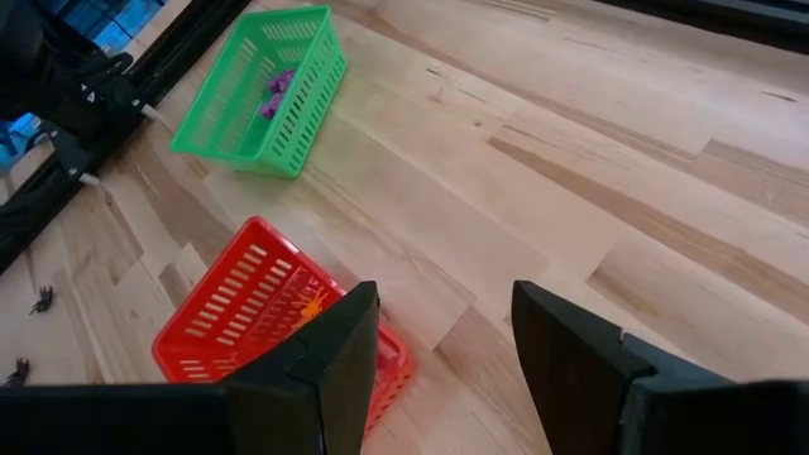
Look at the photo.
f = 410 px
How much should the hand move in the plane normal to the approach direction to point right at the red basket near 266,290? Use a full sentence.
The gripper should go 120 millimeters to the left and 95 millimeters down.

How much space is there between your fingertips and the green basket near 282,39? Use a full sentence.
The green basket near 282,39 sits 360 millimeters from the gripper's fingertips.

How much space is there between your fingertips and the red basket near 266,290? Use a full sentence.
The red basket near 266,290 sits 231 millimeters from the gripper's fingertips.

